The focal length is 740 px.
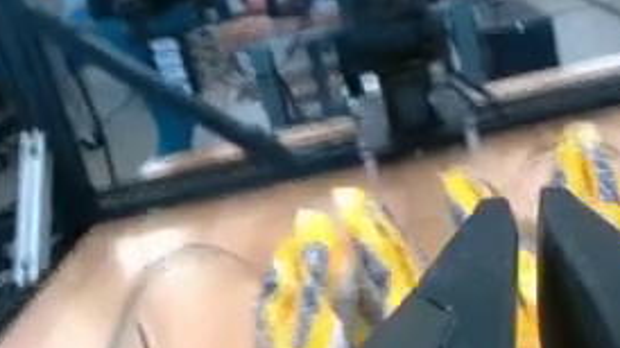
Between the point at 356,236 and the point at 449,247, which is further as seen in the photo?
the point at 356,236

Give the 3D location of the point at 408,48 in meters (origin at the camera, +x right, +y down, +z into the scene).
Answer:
(0.099, -0.125, 0.719)

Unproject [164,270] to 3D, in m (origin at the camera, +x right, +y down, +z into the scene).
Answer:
(-0.118, 0.079, 0.650)

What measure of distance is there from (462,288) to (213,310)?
50.1cm

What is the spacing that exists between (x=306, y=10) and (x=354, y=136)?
217 mm

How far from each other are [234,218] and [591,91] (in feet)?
1.279

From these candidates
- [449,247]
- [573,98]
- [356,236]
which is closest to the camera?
[449,247]

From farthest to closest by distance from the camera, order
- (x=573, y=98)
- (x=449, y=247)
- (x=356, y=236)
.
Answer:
(x=573, y=98) → (x=356, y=236) → (x=449, y=247)

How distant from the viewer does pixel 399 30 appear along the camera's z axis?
2.340 feet

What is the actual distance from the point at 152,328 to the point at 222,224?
0.166 meters

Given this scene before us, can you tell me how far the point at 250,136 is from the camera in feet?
2.557

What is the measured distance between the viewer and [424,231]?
0.580 meters

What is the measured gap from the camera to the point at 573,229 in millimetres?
87

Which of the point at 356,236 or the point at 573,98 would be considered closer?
the point at 356,236

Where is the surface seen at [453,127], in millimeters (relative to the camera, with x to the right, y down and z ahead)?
(147, -47, 729)

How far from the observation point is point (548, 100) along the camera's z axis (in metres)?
0.745

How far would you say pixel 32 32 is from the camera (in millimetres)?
741

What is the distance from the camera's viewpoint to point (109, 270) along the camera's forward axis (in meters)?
0.683

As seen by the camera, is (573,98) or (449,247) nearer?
(449,247)

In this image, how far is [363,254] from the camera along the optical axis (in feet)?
1.172

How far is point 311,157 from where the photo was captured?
0.771 meters

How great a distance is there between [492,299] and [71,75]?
30.15 inches

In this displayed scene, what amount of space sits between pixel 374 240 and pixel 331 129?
48.4 cm
